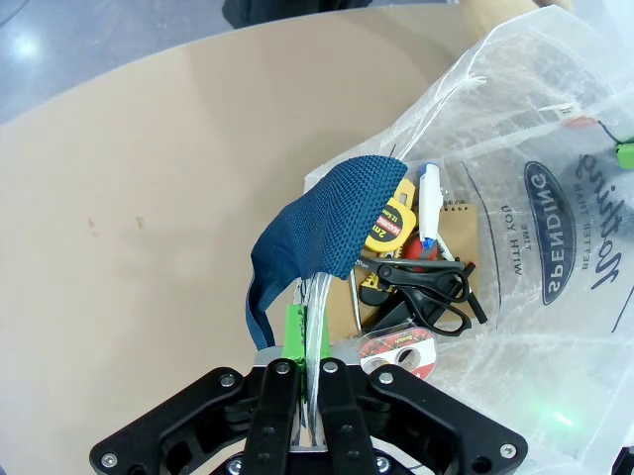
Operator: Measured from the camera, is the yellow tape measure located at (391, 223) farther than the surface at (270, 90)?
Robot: no
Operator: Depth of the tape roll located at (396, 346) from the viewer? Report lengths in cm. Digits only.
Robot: 32
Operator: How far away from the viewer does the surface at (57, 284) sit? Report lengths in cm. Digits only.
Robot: 34
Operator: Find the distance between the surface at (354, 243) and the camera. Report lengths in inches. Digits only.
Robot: 4
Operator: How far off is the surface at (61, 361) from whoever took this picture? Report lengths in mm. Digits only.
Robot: 334
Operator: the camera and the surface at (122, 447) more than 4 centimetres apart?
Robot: yes
